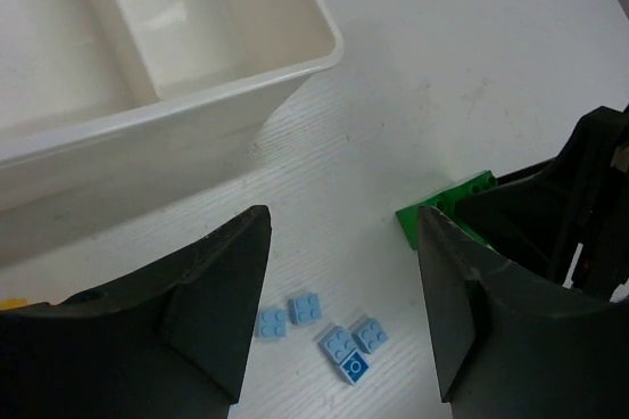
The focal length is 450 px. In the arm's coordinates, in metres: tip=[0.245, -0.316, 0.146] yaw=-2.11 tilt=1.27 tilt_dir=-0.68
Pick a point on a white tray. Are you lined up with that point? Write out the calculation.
White tray: pixel (165, 18)
Where the gripper would land if lowered vertically: (258, 267)
Error right in the image: about -0.074 m
Error up in the image: about 0.151 m
Image right, in the arm's axes = (cos(yaw), sin(yaw)) = (cos(-2.11), sin(-2.11)) = (-0.513, -0.858)
Image up, in the arm's axes = (-sin(yaw), cos(yaw)) = (0.858, -0.513)
Move = error right * image right + error up * image up = -0.074 * (-0.513, -0.858) + 0.151 * (0.858, -0.513) = (0.168, -0.014) m
Goal = tip + move = (0.245, -0.316) + (0.168, -0.014) = (0.413, -0.330) m
Length of the move = sqrt(0.168^2 + (-0.014)^2) = 0.169 m
Lined up (within 0.02 m)? 0.169 >= 0.02, so no
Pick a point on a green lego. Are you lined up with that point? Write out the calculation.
Green lego: pixel (446, 199)
Where the gripper would land if lowered vertically: (258, 267)
Error right in the image: about 0.109 m
Error up in the image: about 0.043 m
Image right, in the arm's axes = (cos(yaw), sin(yaw)) = (cos(-2.11), sin(-2.11)) = (-0.513, -0.858)
Image up, in the arm's axes = (-sin(yaw), cos(yaw)) = (0.858, -0.513)
Move = error right * image right + error up * image up = 0.109 * (-0.513, -0.858) + 0.043 * (0.858, -0.513) = (-0.019, -0.116) m
Goal = tip + move = (0.245, -0.316) + (-0.019, -0.116) = (0.226, -0.432) m
Length of the move = sqrt((-0.019)^2 + (-0.116)^2) = 0.118 m
Lined up (within 0.02 m)? 0.118 >= 0.02, so no
